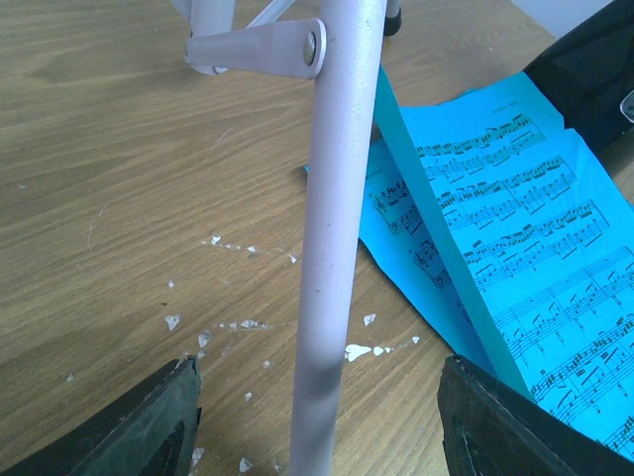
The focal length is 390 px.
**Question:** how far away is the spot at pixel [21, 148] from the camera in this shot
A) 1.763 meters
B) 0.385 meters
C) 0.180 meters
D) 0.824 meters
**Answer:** C

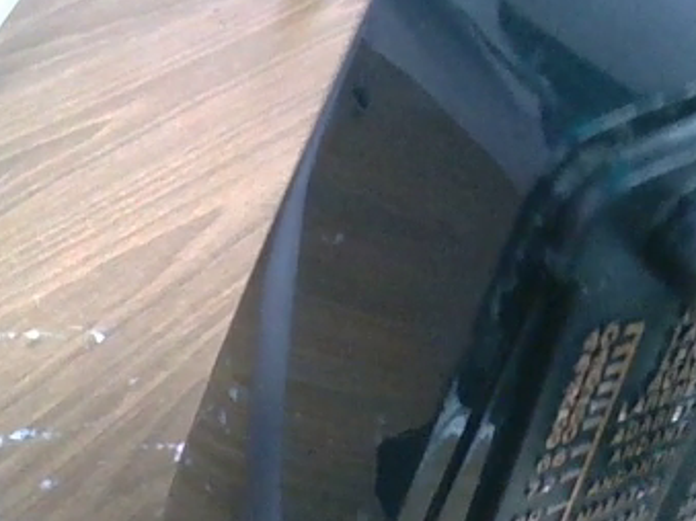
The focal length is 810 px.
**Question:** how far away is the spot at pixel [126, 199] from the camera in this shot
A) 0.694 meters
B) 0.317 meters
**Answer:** B

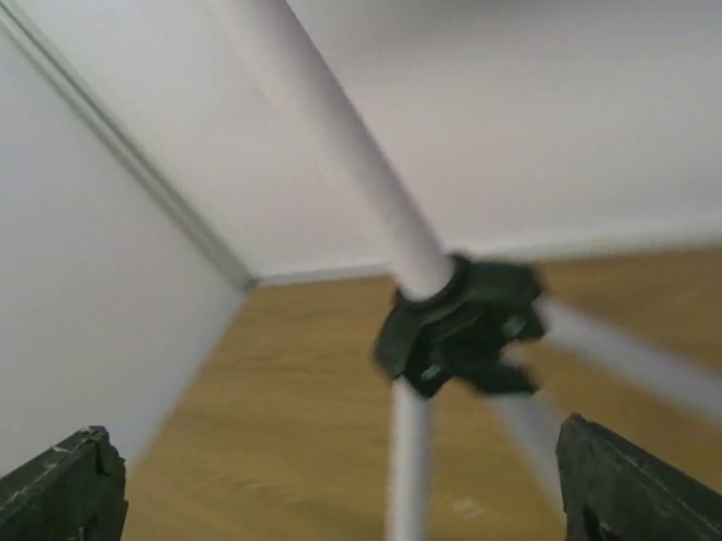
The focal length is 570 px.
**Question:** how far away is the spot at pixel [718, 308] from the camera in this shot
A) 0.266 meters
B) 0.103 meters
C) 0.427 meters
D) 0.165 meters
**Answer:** C

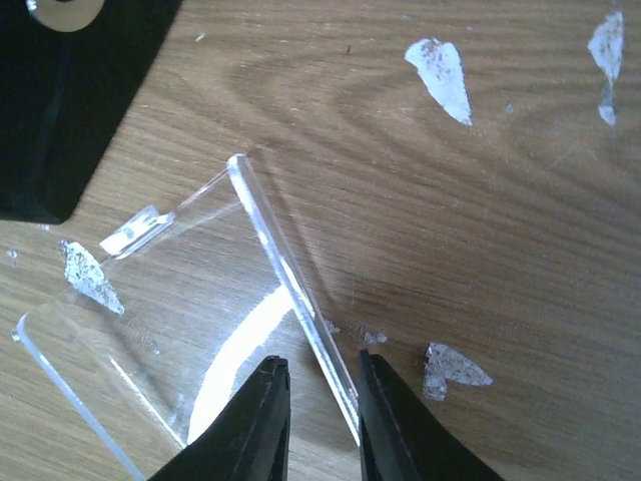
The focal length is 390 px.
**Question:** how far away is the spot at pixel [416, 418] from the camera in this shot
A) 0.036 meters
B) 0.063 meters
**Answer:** B

